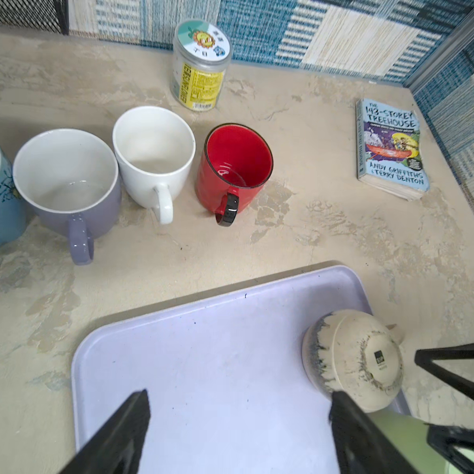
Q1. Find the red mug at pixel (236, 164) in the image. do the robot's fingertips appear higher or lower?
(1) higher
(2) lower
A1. 2

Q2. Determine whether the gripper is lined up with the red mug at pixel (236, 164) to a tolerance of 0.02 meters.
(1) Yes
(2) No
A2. 1

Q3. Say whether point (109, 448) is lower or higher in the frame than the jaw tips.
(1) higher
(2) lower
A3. 2

